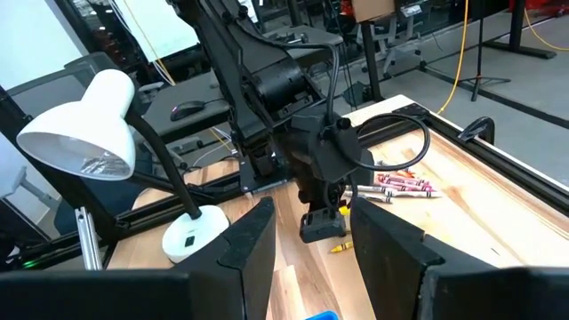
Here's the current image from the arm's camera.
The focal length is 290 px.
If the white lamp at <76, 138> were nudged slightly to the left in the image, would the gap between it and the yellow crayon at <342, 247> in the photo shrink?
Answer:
No
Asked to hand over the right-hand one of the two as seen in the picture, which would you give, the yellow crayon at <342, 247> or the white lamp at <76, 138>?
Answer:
The yellow crayon
